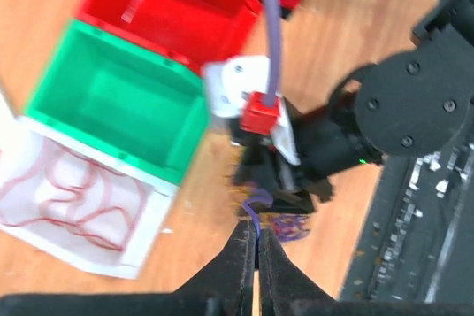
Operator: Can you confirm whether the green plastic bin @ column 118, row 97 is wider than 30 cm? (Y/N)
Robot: N
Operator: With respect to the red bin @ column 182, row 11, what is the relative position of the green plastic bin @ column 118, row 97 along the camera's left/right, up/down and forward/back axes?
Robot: left: 8.2 cm, down: 11.5 cm, back: 0.6 cm
